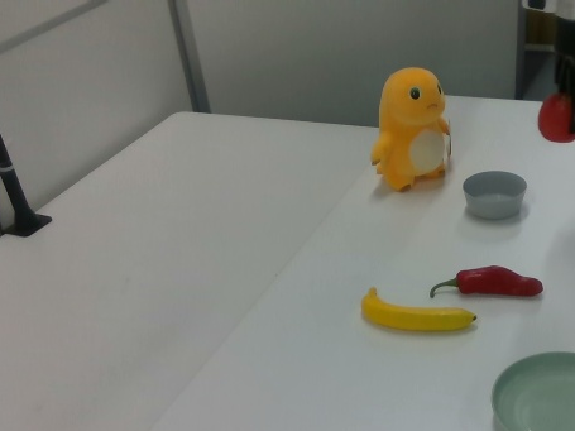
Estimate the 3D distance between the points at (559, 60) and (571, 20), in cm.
11.3
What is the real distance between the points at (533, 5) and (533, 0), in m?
0.007
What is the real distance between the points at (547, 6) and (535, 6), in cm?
2.3
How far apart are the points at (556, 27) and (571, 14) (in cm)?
4.5
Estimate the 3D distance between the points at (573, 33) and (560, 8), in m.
0.041
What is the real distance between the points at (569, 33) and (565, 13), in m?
0.032
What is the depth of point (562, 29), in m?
1.147
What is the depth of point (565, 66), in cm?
120.8
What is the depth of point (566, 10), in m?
1.120
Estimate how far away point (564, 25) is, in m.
1.148
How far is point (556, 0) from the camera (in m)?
1.125
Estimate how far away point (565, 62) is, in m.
1.209
